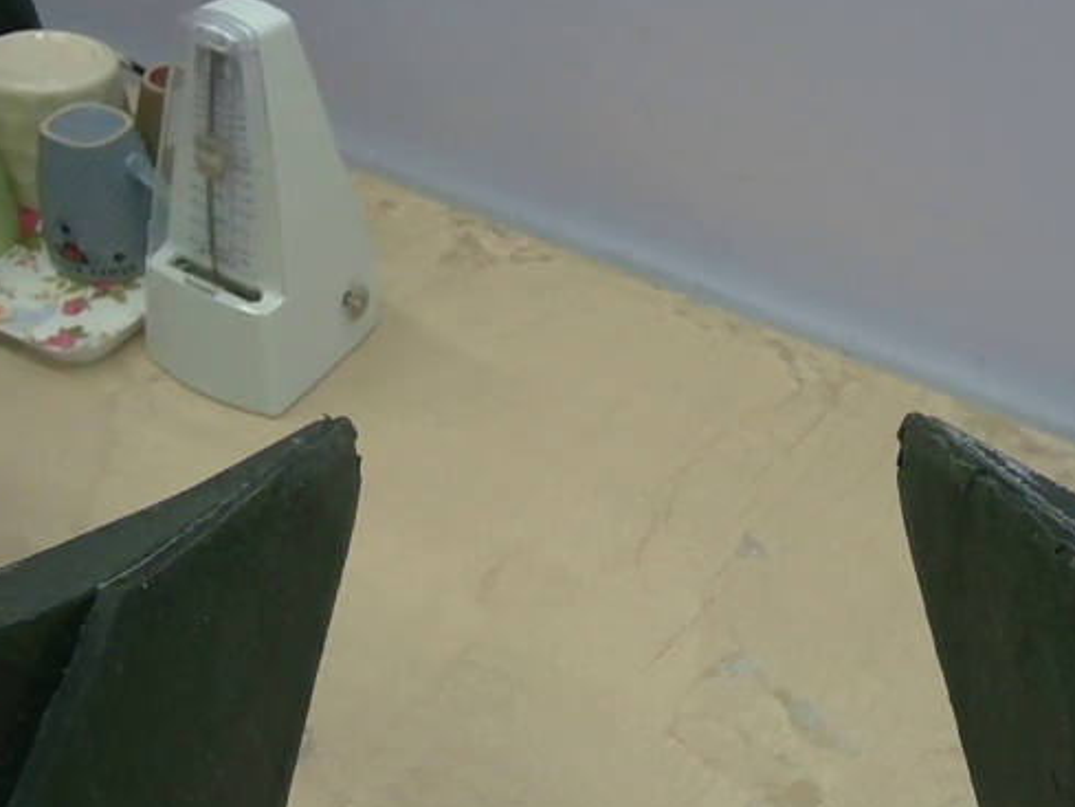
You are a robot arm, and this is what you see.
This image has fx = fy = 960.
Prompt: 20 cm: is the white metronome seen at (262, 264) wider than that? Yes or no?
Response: No

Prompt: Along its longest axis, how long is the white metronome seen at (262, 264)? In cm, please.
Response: Best guess, 21 cm.

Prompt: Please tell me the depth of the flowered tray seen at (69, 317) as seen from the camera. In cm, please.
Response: It's 54 cm away.

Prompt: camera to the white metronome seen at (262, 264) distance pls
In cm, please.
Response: Approximately 48 cm.

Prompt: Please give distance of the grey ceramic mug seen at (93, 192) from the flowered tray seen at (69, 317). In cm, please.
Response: Straight line: 7 cm.

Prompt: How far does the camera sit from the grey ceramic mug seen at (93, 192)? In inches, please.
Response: About 21 in from the camera.

